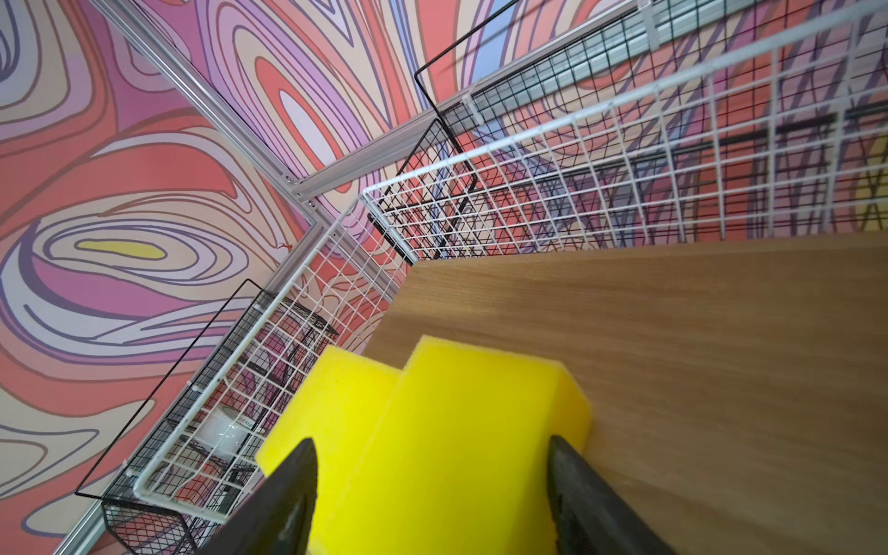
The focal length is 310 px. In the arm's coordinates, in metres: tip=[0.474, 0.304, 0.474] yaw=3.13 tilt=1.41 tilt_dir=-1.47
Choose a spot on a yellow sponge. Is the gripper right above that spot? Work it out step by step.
Yellow sponge: at (445, 484)
Going straight down, the gripper lands at: (426, 458)
Error right in the picture ≈ 0.005 m
Error up in the picture ≈ -0.008 m
Picture right, in the arm's axes = (cos(yaw), sin(yaw)) = (cos(3.13), sin(3.13)) = (-1.000, 0.012)
Picture up, in the arm's axes = (-sin(yaw), cos(yaw)) = (-0.012, -1.000)
Move = error right × picture right + error up × picture up = 0.005 × (-1.000, 0.012) + (-0.008) × (-0.012, -1.000) = (-0.005, 0.008) m
Goal = tip + move = (0.474, 0.304) + (-0.005, 0.008) = (0.469, 0.312) m
Length of the move = √((-0.005)² + 0.008²) = 0.009 m
Lined up (within 0.02 m)? 0.009 < 0.02, so yes
